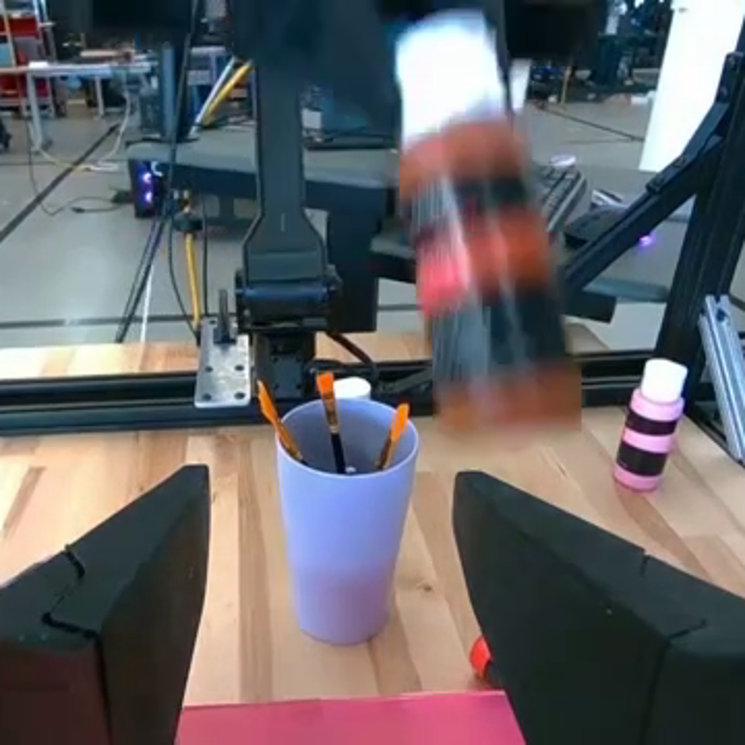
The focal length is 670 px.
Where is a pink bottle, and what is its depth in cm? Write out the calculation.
Location: (654, 402)
Opposite edges: (634, 490), (668, 362)
Size in pixels = √((668 − 634)² + (490 − 362)²) = 132 px
Actual size ≈ 10.2 cm
Depth = focal length × actual size ÷ size in pixels = 670 × 10.2 ÷ 132 = 51.8 cm
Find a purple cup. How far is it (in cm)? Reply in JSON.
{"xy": [342, 510], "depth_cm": 34.3}
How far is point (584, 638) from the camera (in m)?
0.070
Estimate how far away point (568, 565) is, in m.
0.073
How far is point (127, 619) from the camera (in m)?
0.066
